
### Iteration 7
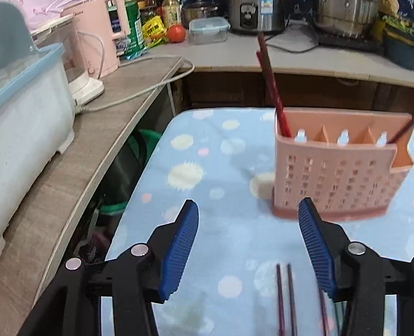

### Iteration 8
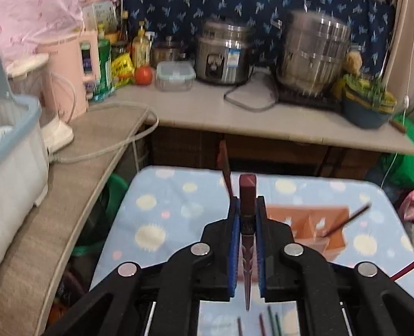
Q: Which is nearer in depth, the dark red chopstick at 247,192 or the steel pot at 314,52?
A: dark red chopstick
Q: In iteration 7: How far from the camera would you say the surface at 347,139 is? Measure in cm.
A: 26.7
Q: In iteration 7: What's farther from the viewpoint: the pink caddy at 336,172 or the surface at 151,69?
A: surface at 151,69
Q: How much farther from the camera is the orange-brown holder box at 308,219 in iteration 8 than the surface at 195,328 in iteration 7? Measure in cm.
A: 10.5
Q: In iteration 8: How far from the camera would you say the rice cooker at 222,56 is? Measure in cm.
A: 84.9
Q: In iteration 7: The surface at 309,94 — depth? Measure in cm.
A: 73.6
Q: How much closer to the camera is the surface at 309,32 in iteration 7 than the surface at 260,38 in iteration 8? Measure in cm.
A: 19.6
